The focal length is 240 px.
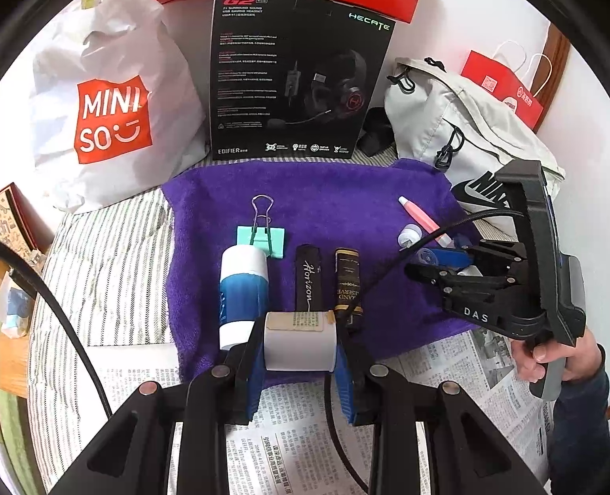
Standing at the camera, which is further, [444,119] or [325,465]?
[444,119]

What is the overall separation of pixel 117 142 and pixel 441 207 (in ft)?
1.294

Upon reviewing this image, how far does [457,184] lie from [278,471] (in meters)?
0.402

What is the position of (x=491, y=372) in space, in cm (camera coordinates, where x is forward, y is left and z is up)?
(17.6, -20.2, -12.9)

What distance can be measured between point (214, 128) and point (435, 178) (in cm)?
30.7

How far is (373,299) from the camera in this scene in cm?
20.6

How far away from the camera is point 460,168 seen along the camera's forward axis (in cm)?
28.6

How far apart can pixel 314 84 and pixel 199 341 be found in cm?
29.6

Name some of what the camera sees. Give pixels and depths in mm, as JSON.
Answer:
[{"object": "aligned glue stick", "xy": [243, 288], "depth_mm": 156}, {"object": "white paper-labelled cylinder", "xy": [298, 340], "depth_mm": 97}]

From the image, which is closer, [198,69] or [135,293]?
[135,293]

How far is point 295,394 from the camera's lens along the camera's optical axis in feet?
0.495

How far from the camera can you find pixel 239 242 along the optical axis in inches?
8.14

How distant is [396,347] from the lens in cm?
18.0

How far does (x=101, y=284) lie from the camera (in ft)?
0.557

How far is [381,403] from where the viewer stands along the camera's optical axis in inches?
2.43

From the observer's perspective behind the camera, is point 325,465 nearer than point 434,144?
Yes

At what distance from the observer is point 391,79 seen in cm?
29.9

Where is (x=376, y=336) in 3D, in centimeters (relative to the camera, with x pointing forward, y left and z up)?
(18.5, -6.0, -7.3)
